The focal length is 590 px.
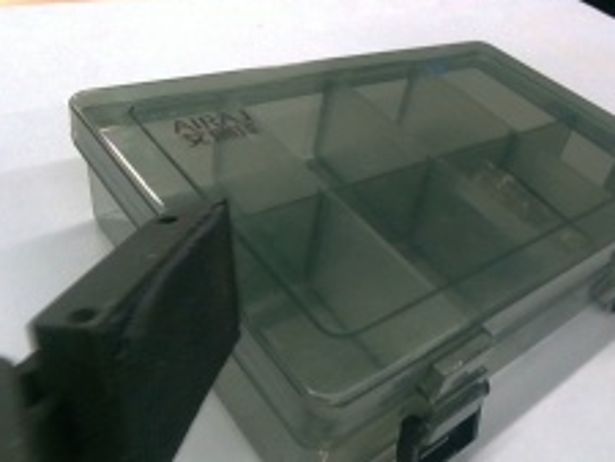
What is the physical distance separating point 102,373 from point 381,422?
0.263ft

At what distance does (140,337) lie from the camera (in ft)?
0.24

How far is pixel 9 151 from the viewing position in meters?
0.24

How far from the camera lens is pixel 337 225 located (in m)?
0.17

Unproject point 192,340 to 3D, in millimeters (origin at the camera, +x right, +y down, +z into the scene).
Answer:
(-15, 15, 86)

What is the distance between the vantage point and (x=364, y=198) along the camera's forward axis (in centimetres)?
18.2

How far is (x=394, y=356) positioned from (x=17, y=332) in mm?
109

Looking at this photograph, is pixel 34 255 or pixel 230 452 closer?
pixel 230 452

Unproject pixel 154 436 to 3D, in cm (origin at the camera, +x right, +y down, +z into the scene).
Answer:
(-1.8, 2.4, 7.5)

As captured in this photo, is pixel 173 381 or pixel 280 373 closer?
pixel 173 381

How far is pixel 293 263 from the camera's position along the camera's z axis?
154 mm

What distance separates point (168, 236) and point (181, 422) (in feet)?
0.08

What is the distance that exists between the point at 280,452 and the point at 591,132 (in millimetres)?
183

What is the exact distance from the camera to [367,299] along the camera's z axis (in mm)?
146

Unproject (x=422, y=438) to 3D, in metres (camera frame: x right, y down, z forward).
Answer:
(0.027, 0.049, 0.139)

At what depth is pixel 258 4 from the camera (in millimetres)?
395

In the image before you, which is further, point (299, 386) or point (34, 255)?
point (34, 255)

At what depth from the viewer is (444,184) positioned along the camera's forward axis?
19.4 cm

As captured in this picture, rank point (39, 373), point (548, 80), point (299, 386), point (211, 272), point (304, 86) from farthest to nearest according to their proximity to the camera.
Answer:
point (548, 80) → point (304, 86) → point (299, 386) → point (211, 272) → point (39, 373)

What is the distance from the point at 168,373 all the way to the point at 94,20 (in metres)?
0.30

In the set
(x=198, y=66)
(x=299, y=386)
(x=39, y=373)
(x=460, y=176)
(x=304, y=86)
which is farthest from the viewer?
(x=198, y=66)

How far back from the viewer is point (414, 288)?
15.1 centimetres
